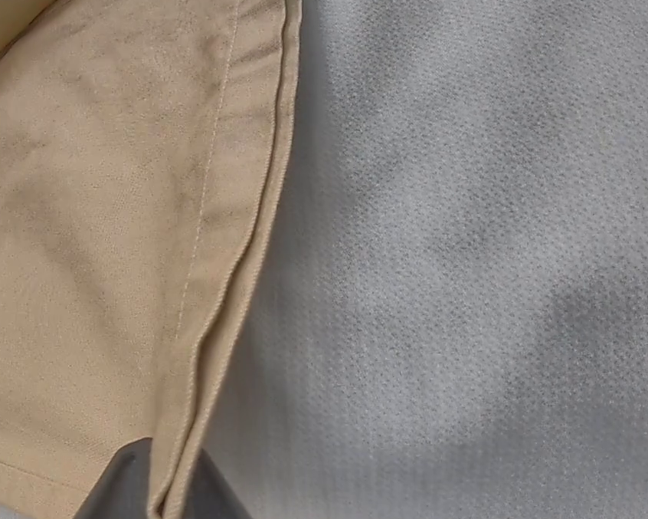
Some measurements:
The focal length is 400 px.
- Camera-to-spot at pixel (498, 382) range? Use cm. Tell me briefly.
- About 10.5 centimetres from the camera.
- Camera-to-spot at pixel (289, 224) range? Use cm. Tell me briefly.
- About 12.3 centimetres from the camera.
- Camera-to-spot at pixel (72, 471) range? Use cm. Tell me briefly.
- About 11.9 centimetres from the camera.
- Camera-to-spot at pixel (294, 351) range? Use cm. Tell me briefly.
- About 11.7 centimetres from the camera.
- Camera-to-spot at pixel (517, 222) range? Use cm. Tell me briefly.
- About 10.9 centimetres from the camera.
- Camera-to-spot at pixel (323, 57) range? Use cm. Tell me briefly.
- About 12.8 centimetres from the camera.
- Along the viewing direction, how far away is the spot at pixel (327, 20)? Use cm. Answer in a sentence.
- It's about 13.0 centimetres away.
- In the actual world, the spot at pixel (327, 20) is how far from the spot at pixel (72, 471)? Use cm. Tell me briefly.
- 19.1 centimetres or so.
